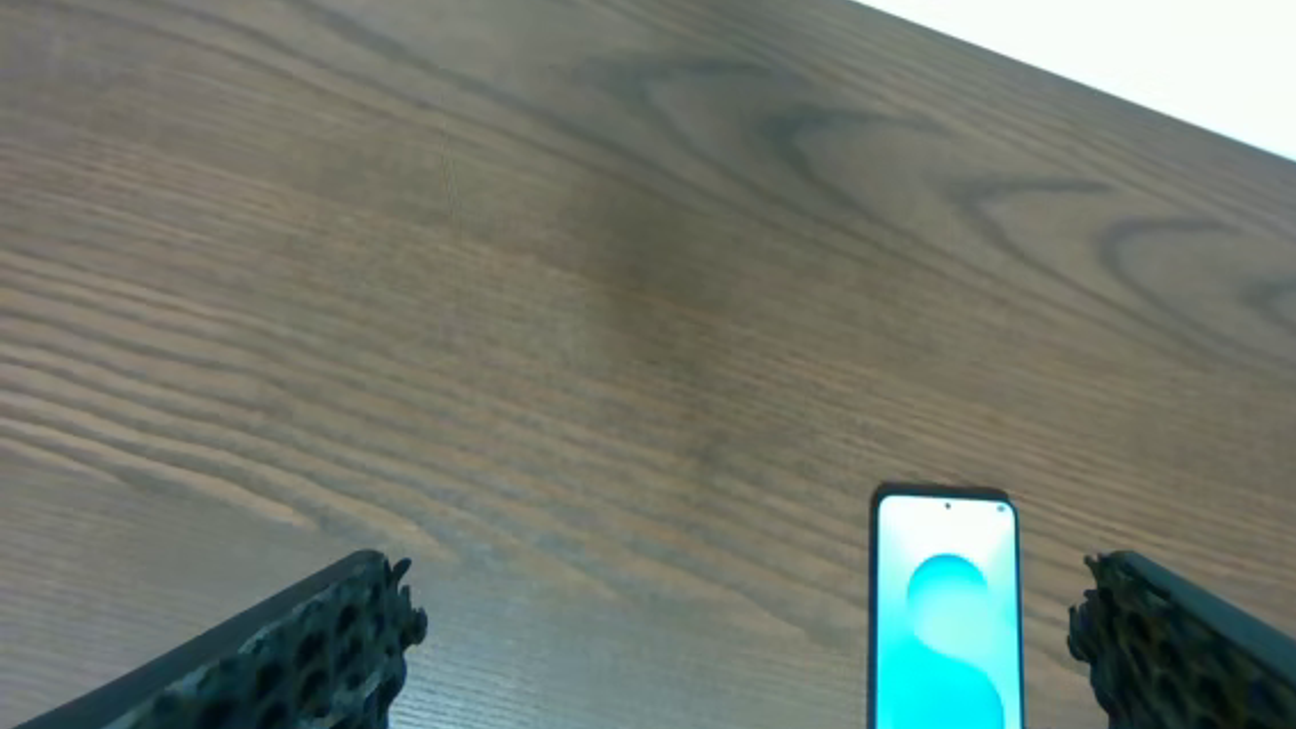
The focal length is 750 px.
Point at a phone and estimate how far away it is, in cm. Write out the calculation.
Position in the image: (947, 679)
Endpoints: (869, 614), (1020, 614)
Size in pixels = 1020 − 869 = 151 px
Actual size ≈ 7.6 cm
Distance from the camera = focal length × actual size / size in pixels = 750 × 7.6 / 151 = 37.7 cm
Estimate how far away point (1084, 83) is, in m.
0.462
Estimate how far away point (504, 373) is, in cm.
34.4
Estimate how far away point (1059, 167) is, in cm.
44.1
